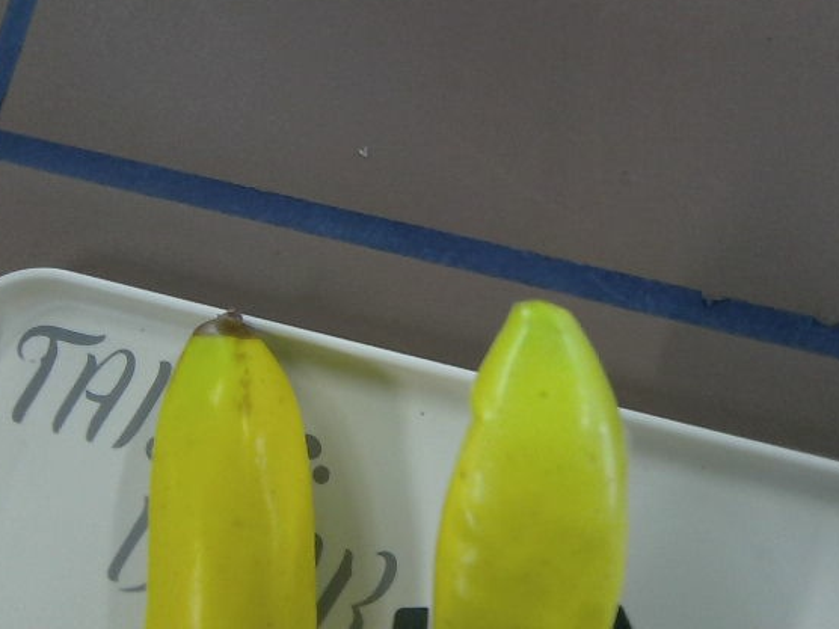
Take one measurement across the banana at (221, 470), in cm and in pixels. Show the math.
Real size: about 3.9 cm
Endpoints: (151, 470), (310, 470)
Apparent size = 310 - 151 = 159 px
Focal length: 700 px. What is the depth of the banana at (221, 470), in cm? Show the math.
Depth = focal length * real size / apparent size = 700 * 3.9 / 159 = 17.2 cm
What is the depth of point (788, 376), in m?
0.193
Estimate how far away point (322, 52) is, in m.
0.220
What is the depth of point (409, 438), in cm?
19.9
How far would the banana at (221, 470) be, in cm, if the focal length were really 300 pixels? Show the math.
Depth = focal length * real size / apparent size = 300 * 3.9 / 159 = 7.4 cm
